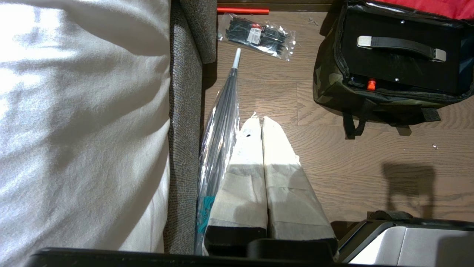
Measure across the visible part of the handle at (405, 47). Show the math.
Physical span ≈ 20.5 cm
Edges: (357, 38), (446, 55)
Apparent span = √((446 - 357)² + (55 - 38)²) = 91 px
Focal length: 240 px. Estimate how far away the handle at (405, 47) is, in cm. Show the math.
Distance = focal length × physical span / apparent span = 240 × 20.5 / 91 = 54.1 cm
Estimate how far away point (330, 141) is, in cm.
67.0
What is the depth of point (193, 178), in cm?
49.4
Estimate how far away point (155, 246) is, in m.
0.273
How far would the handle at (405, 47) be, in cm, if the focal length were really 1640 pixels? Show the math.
Distance = focal length × physical span / apparent span = 1640 × 20.5 / 91 = 369.5 cm
